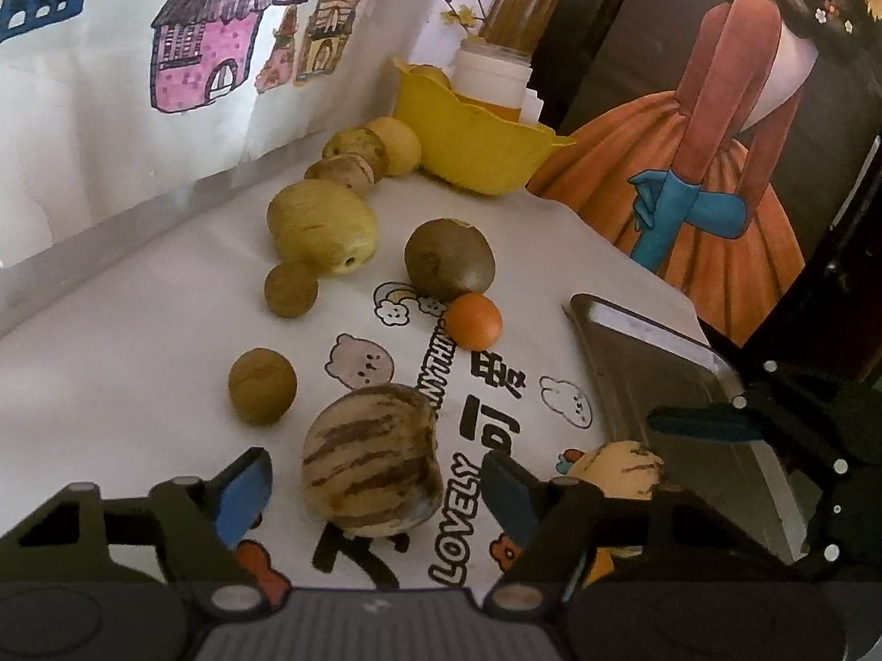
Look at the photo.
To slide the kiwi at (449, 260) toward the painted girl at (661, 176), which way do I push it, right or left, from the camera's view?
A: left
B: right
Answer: B
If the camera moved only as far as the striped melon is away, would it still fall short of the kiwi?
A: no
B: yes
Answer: B
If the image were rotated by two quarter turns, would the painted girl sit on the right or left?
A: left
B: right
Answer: A
